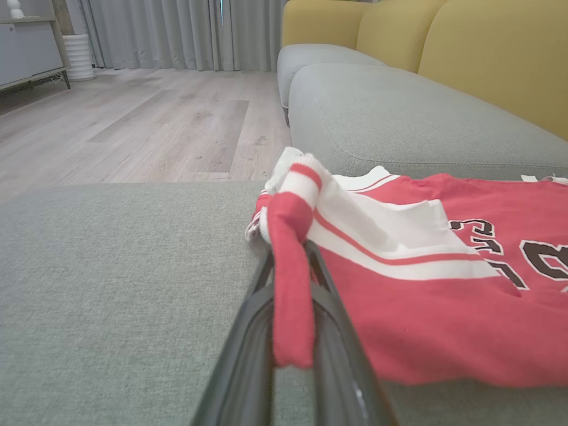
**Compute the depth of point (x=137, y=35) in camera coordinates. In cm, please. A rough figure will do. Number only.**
302

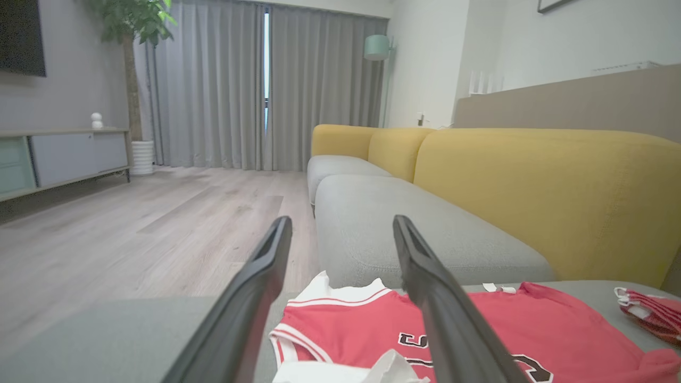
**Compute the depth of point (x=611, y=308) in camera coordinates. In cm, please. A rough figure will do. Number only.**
39

